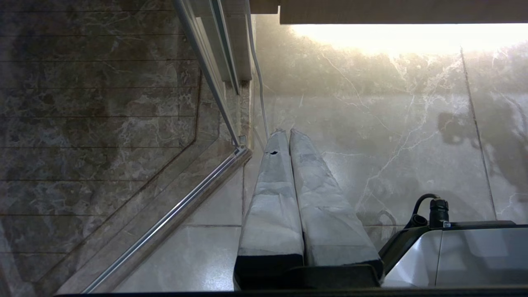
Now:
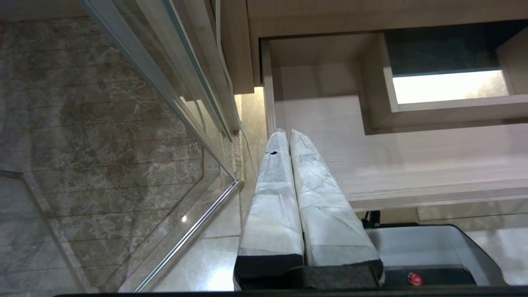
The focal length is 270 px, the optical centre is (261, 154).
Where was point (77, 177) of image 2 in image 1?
[23, 129]
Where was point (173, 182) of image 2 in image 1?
[154, 144]
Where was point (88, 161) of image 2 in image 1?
[42, 109]
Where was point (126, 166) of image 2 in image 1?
[92, 120]
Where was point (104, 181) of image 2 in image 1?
[60, 137]
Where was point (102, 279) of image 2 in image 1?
[39, 272]
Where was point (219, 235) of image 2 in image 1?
[210, 223]
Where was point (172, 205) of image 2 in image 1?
[149, 176]
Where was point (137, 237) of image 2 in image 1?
[96, 217]
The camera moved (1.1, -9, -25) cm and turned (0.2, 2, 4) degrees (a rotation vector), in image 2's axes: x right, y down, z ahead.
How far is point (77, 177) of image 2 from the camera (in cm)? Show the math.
Same point in image 1: (23, 129)
Lens distortion: small
With the camera's turn undone = (23, 129) rotated by (-0.2, -2, -4) degrees = (5, 147)
Parallax in x = 5 - 77 = -72 px
Pixels from centre = 5 - 261 = -256 px
Depth = (focal length * move right - pixels from centre * move ahead) / parallax = (270 * 1.1 - (-256) * (-25)) / (-72) = (297 - 6400) / (-72) = -6103 / (-72) = 84.8 cm
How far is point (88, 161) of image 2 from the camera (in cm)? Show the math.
Same point in image 1: (42, 109)
Lens distortion: small
With the camera's turn undone = (42, 109) rotated by (-0.2, -2, -4) degrees = (23, 125)
Parallax in x = 23 - 88 = -65 px
Pixels from centre = 23 - 261 = -238 px
Depth = (focal length * move right - pixels from centre * move ahead) / parallax = (270 * 1.1 - (-238) * (-25)) / (-65) = (297 - 5950) / (-65) = -5653 / (-65) = 87.0 cm
